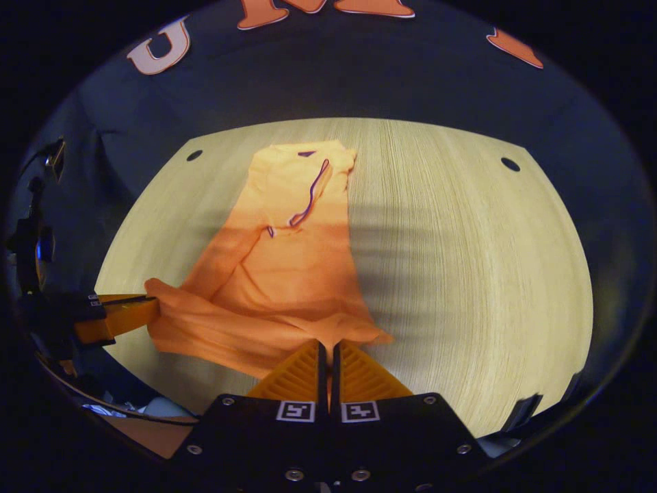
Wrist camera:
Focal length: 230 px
> Going by depth from the camera, is pixel [232, 346] the nearer one relative to pixel [170, 148]? True or false?
True
> Would you say pixel [226, 383] sits under 17 inches away from the camera? True or false?
True
> What's the z-distance of pixel [452, 335] from the camera (inches)? Spell it out.
Eight inches
> Please give distance of pixel [170, 148] from pixel [376, 181]. Give it in inches. Spell it out.
Twenty-five inches
> Does pixel [376, 181] fall at a range of less than 20 inches from the camera? True or false?
True
> At what distance from the camera does pixel [424, 205] appear (inches)? Spell it out.
Twelve inches
> For the log: distance between pixel [232, 346] and pixel [452, 335] (inches)? Spell it out.
Nine inches
> Distance of pixel [452, 350] from the lens (inches)? Spell it out.
Eight inches
